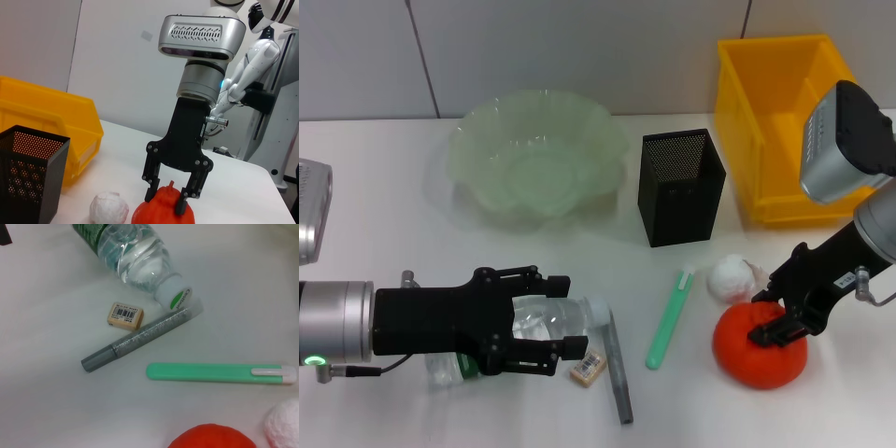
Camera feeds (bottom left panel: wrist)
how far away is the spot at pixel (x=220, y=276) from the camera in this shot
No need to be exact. 297 millimeters
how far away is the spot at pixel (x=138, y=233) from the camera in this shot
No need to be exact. 265 millimeters
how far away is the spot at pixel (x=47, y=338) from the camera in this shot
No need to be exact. 292 millimeters
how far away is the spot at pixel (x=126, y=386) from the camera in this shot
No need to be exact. 260 millimeters
